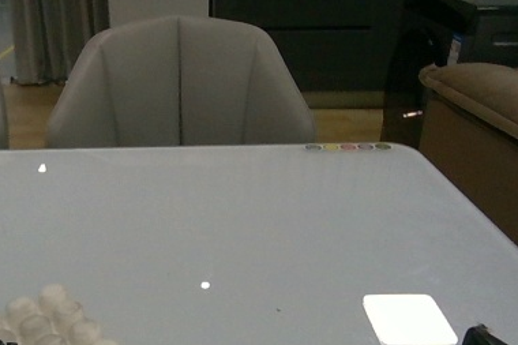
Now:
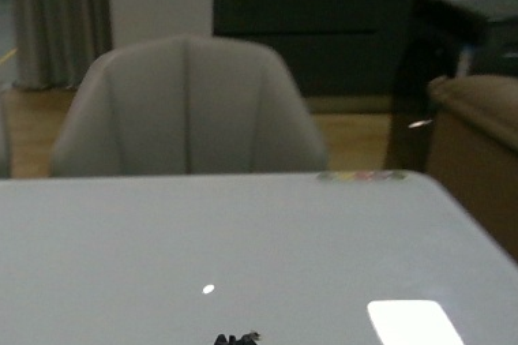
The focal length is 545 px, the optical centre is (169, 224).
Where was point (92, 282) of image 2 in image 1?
[85, 238]
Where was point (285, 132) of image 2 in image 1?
[275, 107]
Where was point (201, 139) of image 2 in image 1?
[193, 114]
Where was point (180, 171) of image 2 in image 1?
[173, 143]
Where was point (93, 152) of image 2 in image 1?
[88, 125]
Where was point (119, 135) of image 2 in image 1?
[114, 110]
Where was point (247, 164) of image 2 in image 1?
[238, 138]
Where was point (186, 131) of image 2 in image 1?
[179, 107]
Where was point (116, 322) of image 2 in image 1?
[108, 271]
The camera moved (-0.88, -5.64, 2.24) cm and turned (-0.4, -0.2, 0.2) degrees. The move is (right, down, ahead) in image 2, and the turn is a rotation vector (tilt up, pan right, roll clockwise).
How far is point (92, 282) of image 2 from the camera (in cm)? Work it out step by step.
Same point in image 1: (85, 238)
Lens distortion: small
Without the rotation = (85, 238) rotated by (0.4, 0.2, -0.2) degrees = (87, 234)
Shift in y = 234 - 282 = -48 px
Pixels from centre = 234 - 224 = 10 px
Depth = (focal length · move down - pixels from centre · move ahead) / shift = (545 · (-5.64) - 10 · 2.24) / (-48) = (-3073.8 - 22.4) / (-48) = -3096.2 / (-48) = 64.5 cm
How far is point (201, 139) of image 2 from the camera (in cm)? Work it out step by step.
Same point in image 1: (193, 114)
Lens distortion: small
Without the rotation = (193, 114) rotated by (0.4, 0.2, -0.2) degrees = (195, 110)
Shift in y = 110 - 139 = -29 px
Pixels from centre = 110 - 224 = -114 px
Depth = (focal length · move down - pixels from centre · move ahead) / shift = (545 · (-5.64) - (-114) · 2.24) / (-29) = (-3073.8 - (-255.36)) / (-29) = -2818.44 / (-29) = 97.2 cm
